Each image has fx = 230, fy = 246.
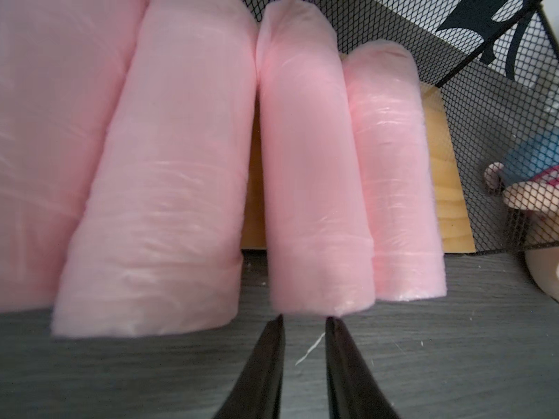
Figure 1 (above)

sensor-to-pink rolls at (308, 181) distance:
0.09 meters
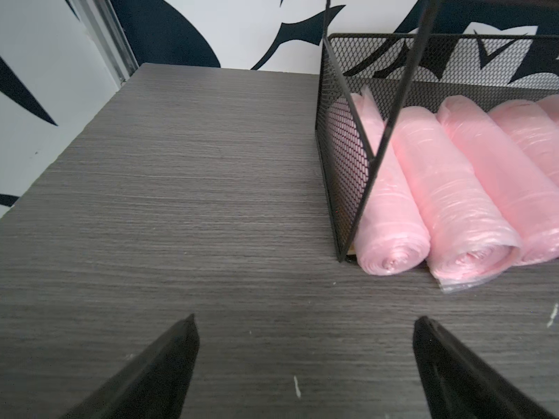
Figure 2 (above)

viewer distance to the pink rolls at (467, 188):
0.14 meters
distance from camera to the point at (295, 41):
0.36 meters
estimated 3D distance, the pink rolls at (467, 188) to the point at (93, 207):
0.29 meters
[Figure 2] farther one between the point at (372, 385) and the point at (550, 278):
the point at (550, 278)
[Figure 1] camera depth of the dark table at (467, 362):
0.16 meters
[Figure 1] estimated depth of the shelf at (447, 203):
0.18 meters
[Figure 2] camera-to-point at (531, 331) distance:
0.14 meters
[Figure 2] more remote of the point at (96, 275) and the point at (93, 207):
the point at (93, 207)
